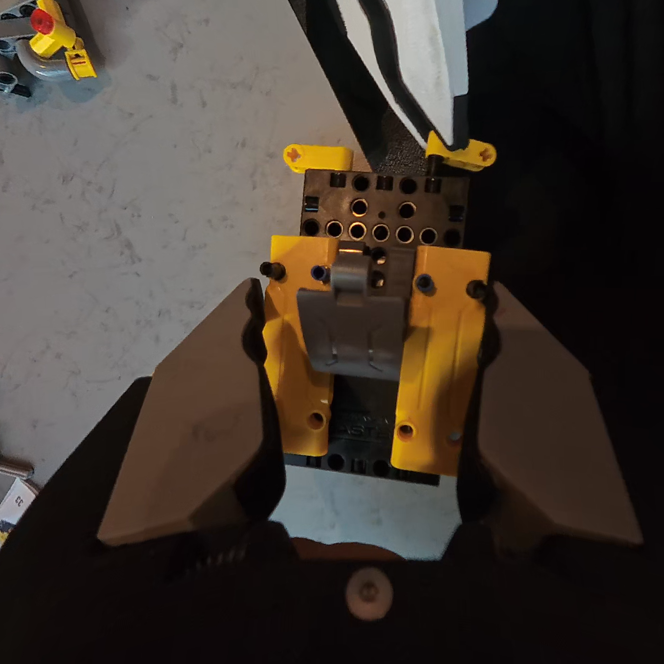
the point at 646,182 z-depth ... 245 mm
the point at 436,289 range from camera ... 121 mm
the point at 271,371 depth (from camera) ... 135 mm
the point at 372,85 depth value ... 169 mm
